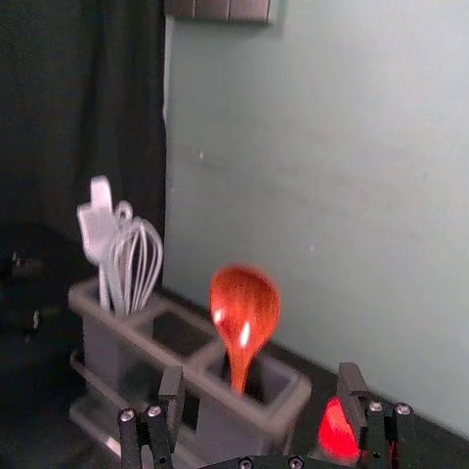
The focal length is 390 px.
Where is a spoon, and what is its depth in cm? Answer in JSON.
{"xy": [245, 300], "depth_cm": 31.2}
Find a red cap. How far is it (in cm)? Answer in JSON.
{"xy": [336, 440], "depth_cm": 25.1}
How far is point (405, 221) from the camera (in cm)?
72.1
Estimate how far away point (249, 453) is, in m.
0.285
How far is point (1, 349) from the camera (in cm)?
50.0
